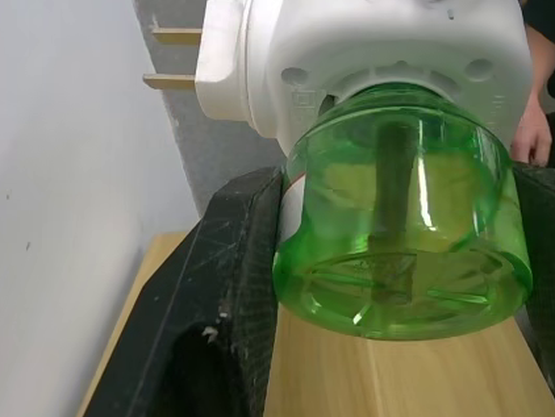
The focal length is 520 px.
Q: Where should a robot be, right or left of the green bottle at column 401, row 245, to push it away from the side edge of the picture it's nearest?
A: Right
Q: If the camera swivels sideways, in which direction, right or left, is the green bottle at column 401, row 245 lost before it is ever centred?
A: Left
